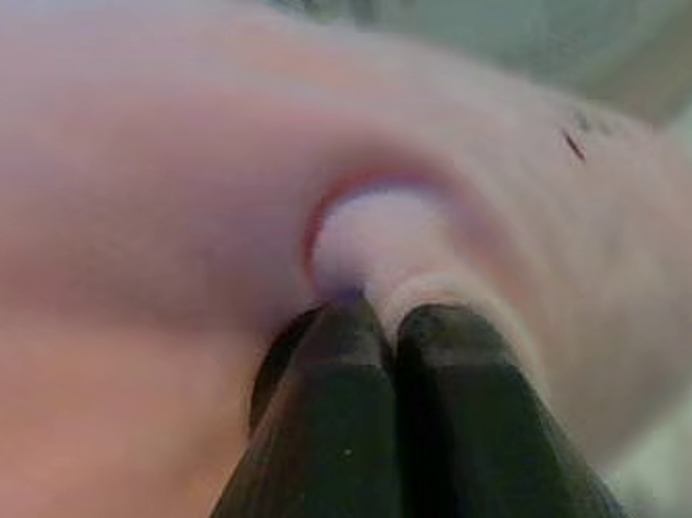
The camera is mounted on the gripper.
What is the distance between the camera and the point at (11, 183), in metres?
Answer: 0.109m
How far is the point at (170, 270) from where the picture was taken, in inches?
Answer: 4.5in
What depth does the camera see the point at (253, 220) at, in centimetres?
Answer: 11.8cm
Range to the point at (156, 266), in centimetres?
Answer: 11.3cm
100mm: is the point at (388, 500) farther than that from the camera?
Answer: nope
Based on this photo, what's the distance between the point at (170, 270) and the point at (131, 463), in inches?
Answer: 1.1in
